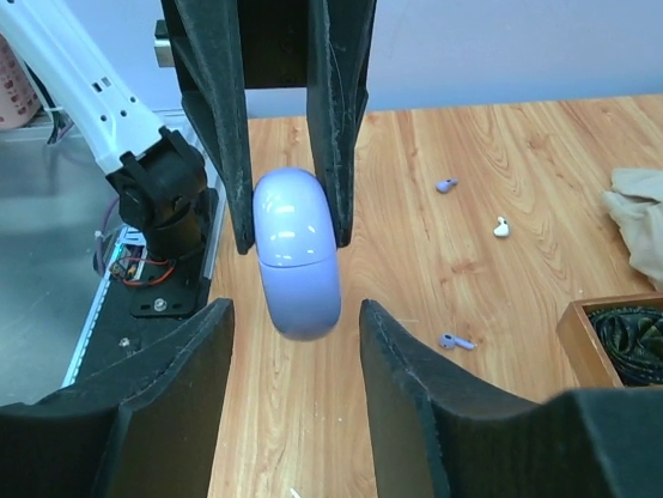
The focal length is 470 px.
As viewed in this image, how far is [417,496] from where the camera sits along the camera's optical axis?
69mm

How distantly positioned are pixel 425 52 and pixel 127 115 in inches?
18.20

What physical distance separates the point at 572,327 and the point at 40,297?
1.829ft

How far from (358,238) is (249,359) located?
0.193 meters

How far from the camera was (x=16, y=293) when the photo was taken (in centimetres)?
51.9

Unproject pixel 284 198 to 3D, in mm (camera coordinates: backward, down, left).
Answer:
(-117, -13, 12)

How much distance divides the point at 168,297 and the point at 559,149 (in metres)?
0.548

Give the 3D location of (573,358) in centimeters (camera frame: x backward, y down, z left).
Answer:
(-43.0, 10.0, -22.2)

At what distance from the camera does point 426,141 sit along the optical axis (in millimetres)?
674

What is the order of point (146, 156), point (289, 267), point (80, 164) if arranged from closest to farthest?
point (289, 267), point (146, 156), point (80, 164)

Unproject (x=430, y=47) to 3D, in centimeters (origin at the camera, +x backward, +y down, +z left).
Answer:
(-69.2, -29.9, -14.6)

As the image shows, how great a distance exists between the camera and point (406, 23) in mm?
665

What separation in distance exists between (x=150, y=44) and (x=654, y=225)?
68.8 cm

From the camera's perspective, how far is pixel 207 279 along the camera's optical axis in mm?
521

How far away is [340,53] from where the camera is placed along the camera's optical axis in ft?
0.405

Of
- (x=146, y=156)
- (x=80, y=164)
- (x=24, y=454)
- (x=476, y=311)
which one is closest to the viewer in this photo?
(x=24, y=454)

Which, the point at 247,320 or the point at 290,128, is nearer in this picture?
the point at 247,320

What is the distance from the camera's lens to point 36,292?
51.9cm

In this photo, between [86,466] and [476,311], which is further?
[476,311]

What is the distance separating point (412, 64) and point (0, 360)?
0.658m

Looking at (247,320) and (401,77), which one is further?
(401,77)

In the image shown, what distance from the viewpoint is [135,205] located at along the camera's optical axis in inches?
17.11

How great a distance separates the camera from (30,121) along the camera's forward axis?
0.746m
